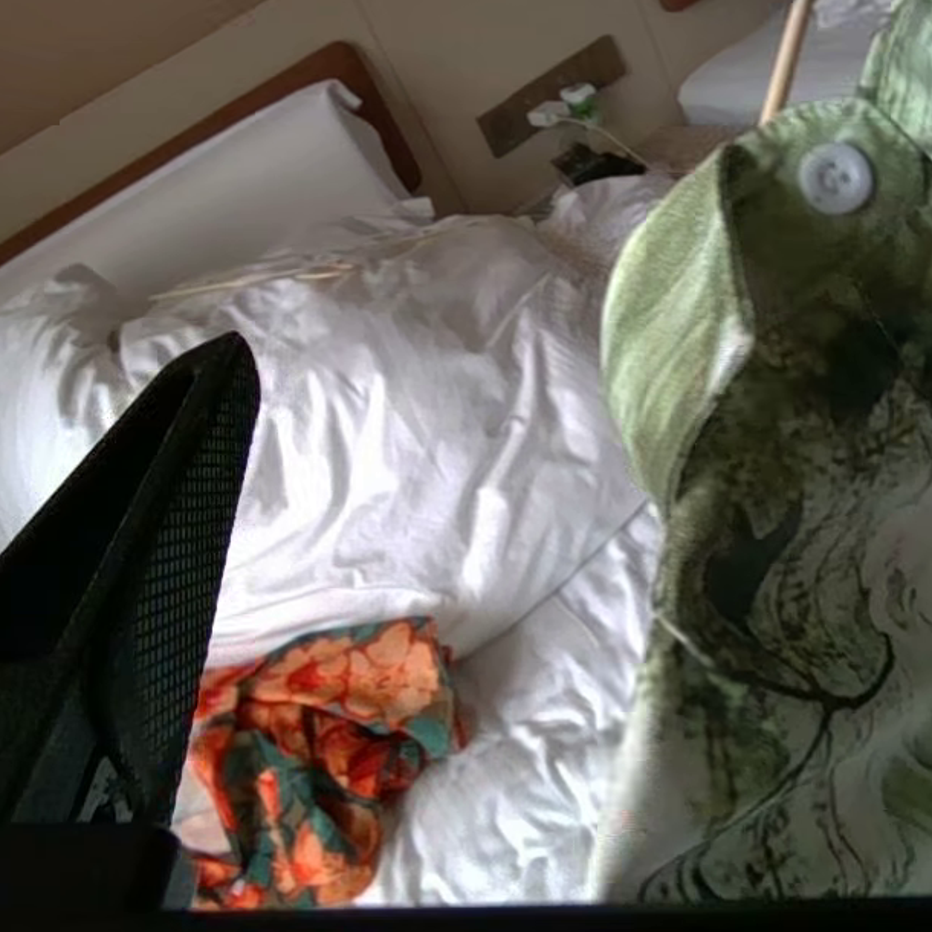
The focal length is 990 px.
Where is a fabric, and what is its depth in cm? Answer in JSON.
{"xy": [327, 720], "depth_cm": 83.8}
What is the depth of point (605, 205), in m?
1.37
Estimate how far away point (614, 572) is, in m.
0.96
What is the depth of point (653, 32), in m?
2.05
